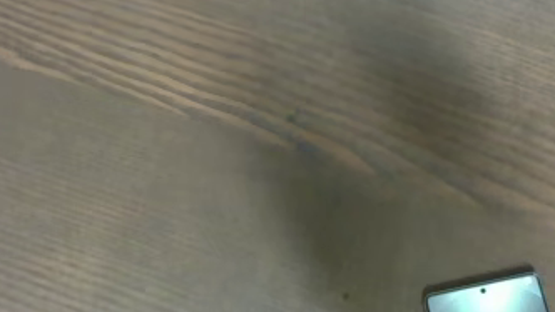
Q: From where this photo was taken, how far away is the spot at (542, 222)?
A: It's about 35.2cm away.
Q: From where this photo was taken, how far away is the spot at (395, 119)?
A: It's about 38.8cm away.
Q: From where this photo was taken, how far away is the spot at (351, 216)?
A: It's about 36.2cm away.
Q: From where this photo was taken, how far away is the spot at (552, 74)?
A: It's about 39.5cm away.
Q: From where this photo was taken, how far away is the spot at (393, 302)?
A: It's about 33.9cm away.
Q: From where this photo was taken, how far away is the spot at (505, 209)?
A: It's about 35.7cm away.
